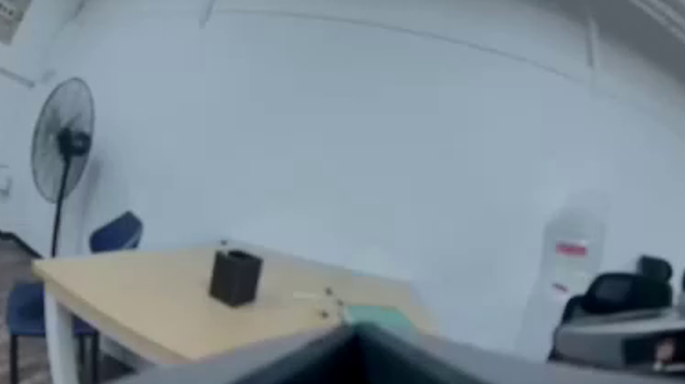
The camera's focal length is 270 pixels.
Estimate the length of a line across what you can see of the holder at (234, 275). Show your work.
Real span ≈ 11.4 cm
Edge pixels: (212, 273), (259, 282)
Apparent span = √((259 − 212)² + (282 − 273)²) = 48 px
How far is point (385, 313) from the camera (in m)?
0.689
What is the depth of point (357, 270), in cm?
131.6
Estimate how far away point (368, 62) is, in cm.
141.6
